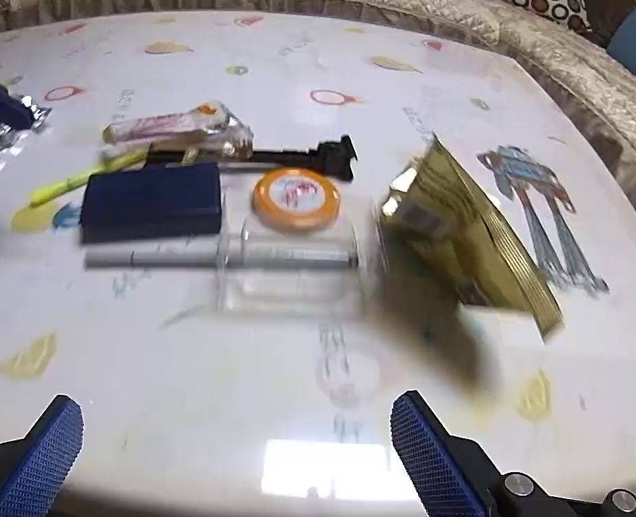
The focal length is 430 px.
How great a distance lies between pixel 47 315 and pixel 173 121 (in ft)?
0.567

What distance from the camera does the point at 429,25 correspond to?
1.087 m

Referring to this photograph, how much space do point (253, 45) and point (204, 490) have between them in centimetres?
50.2

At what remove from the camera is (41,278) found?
0.220 metres

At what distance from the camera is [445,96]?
464 millimetres

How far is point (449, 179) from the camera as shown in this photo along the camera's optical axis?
20.5 centimetres

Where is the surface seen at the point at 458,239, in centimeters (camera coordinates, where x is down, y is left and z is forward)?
(-1.1, -7.8, 22.4)

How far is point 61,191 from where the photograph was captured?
0.271m

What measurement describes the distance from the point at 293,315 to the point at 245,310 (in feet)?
0.088

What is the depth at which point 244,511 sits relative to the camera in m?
0.160

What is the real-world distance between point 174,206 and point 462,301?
0.183 m

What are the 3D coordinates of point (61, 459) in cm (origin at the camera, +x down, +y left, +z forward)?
(5.0, 6.2, 8.3)

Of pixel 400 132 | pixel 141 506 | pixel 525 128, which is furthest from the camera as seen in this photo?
pixel 525 128

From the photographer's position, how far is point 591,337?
257 mm

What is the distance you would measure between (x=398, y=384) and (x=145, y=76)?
403mm

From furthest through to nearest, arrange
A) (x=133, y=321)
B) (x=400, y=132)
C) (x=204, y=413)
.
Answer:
(x=400, y=132) → (x=133, y=321) → (x=204, y=413)

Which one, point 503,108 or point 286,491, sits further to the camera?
point 503,108

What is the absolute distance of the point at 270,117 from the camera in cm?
37.1

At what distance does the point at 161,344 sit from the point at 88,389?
4.6cm

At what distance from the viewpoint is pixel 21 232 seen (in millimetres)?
242

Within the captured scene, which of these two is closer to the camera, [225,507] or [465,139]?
[225,507]

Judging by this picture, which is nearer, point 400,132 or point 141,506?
point 141,506

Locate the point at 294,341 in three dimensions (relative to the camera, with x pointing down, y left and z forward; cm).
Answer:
(4.4, 1.2, 22.2)
